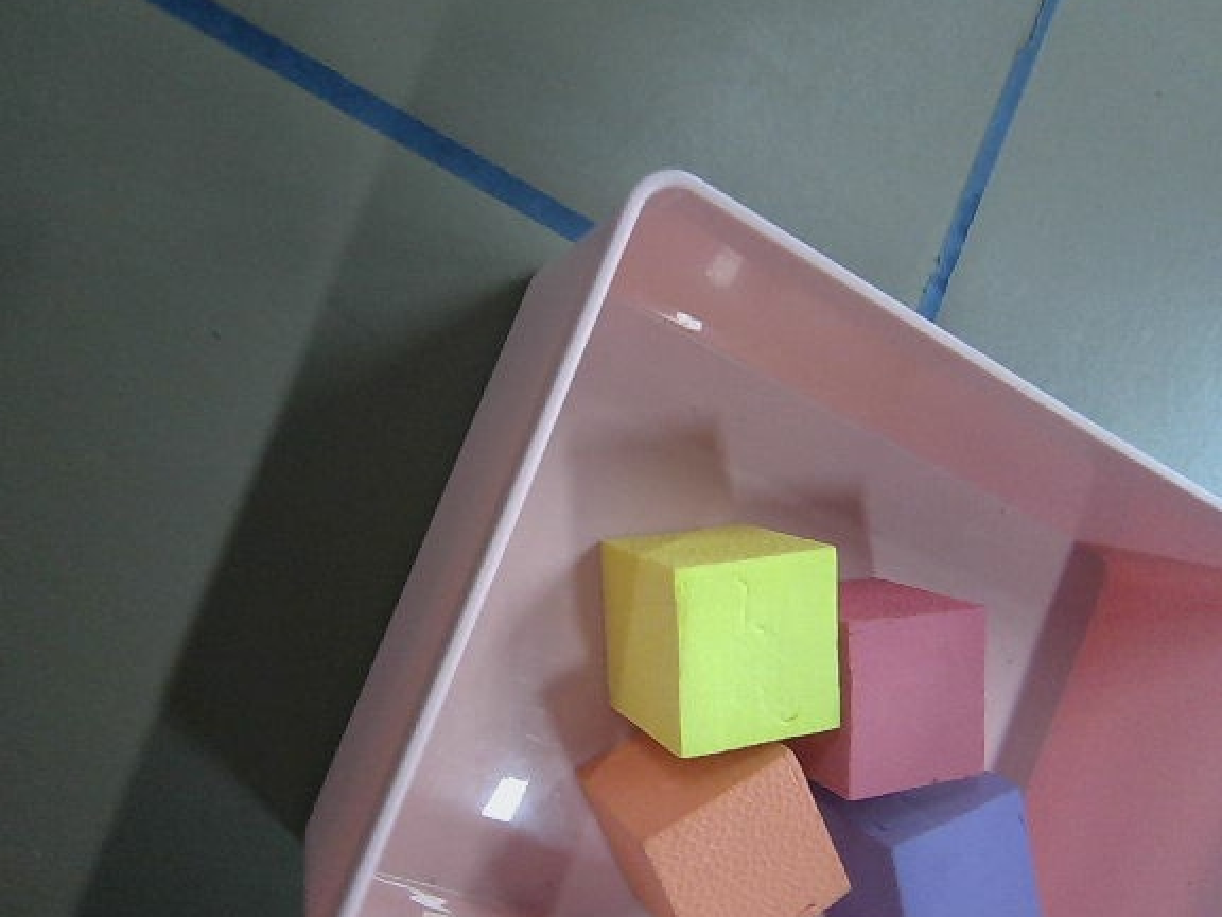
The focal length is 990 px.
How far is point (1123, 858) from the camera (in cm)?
40.8
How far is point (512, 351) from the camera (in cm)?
32.2
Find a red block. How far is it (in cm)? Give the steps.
Pixel: (913, 644)
Endpoints: (886, 582), (886, 792)
Size in the image = 792 − 582 = 210 px
Physical size ≈ 8.0 cm
Distance = focal length × physical size / size in the image = 990 × 8.0 / 210 = 37.7 cm
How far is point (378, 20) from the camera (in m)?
0.322
